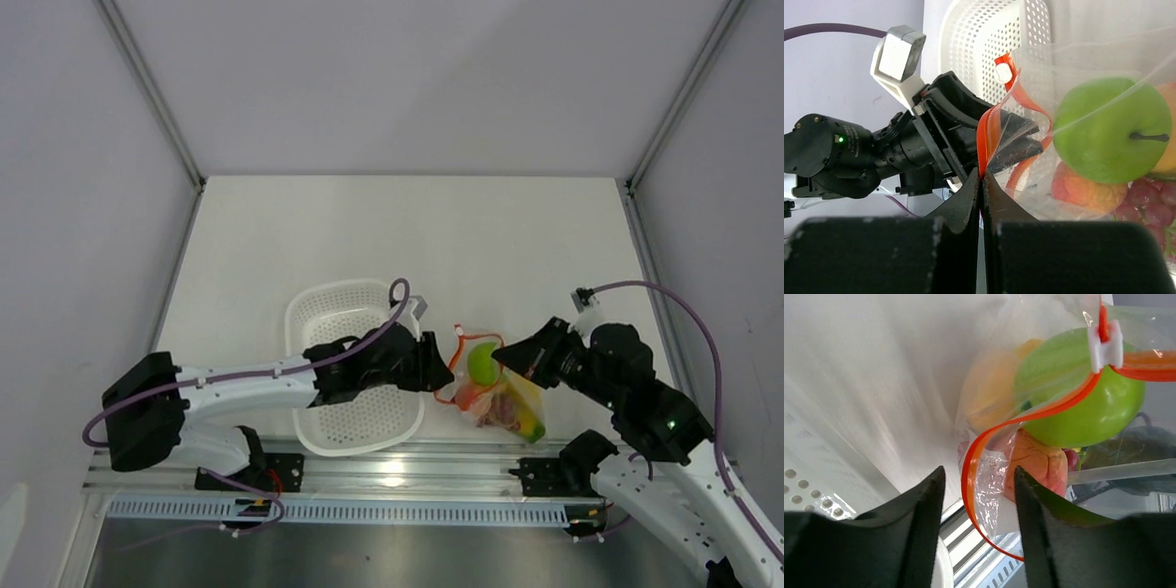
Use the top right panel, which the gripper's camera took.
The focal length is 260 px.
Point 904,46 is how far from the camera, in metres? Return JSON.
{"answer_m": 0.221}
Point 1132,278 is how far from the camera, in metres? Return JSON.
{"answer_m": 0.035}
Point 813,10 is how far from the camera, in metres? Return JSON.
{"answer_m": 0.691}
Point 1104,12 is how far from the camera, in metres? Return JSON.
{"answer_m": 0.340}
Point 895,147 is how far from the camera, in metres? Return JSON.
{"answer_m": 0.269}
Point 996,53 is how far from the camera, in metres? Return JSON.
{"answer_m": 0.508}
